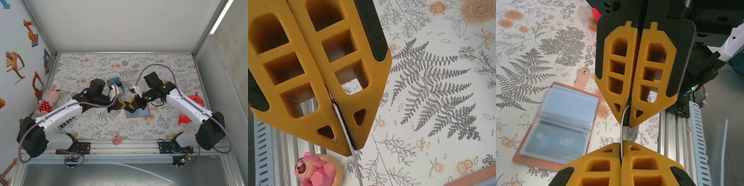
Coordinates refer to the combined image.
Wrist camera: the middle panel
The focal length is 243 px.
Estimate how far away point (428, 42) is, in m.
0.317
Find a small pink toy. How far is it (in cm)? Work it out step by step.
Location: (316, 173)
Opposite edges: (300, 182), (340, 162)
Size in pixels = √((340 - 300)² + (182 - 162)²) = 45 px
Physical size ≈ 5.6 cm
Distance from the camera = focal length · physical size / size in pixels = 243 · 5.6 / 45 = 30.2 cm
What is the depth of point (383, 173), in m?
0.290
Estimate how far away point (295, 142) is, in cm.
37.2
